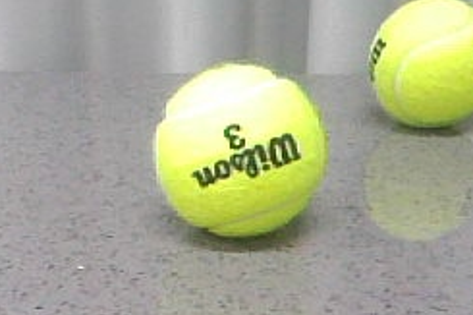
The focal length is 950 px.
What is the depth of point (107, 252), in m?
0.370
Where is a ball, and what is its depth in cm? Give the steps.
Location: (242, 134)
Edges: (240, 64), (240, 236)
Span in pixels = 236 - 64 = 172 px
Actual span ≈ 6.5 cm
Depth = focal length × actual span / span in pixels = 950 × 6.5 / 172 = 35.9 cm
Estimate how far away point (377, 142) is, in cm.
49.5
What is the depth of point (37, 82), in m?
0.625
